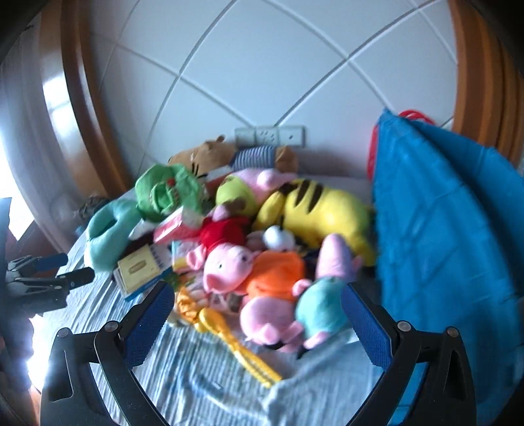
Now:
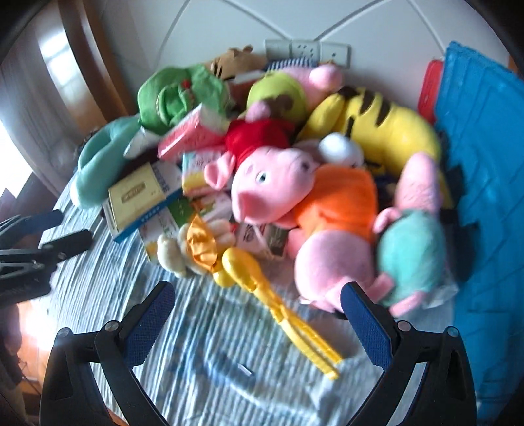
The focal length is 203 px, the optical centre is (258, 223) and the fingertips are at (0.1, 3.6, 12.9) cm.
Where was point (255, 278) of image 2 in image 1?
[219, 326]
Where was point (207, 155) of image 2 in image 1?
[188, 245]
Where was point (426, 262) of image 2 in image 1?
[321, 312]
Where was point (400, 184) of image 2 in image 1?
[318, 259]
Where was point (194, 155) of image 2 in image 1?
[179, 243]
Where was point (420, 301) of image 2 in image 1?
[324, 338]
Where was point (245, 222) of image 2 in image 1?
[213, 292]
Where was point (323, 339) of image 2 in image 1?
[268, 365]
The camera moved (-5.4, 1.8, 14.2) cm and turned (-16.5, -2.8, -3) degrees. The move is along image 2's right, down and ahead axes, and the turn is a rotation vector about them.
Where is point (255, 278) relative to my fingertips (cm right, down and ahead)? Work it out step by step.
Match in image 1: (219, 326)
Lens distortion: too large to triangulate
Estimated depth ~ 21.3 cm
Right of the camera = (x - centre x) * depth / focal length = (255 - 258) * 21.3 / 203 = -0.3 cm
Down from the camera = (y - centre y) * depth / focal length = (278 - 223) * 21.3 / 203 = 5.8 cm
Offset = (right, down, depth) - fingertips = (-0.3, 5.8, 21.3) - (0.1, 3.6, 12.9) = (-0.4, 2.2, 8.4) cm
Would closing now pinch that exact spot? no
